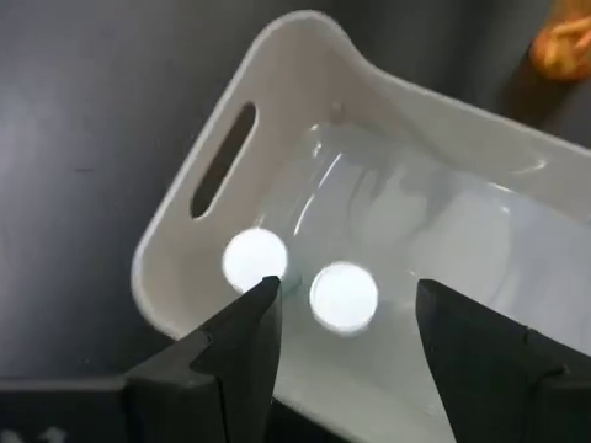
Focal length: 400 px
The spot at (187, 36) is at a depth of 0.272 meters.
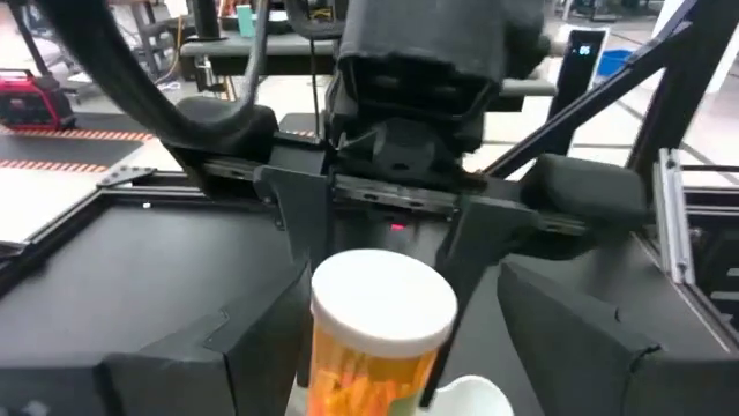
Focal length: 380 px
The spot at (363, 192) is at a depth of 0.154 meters.
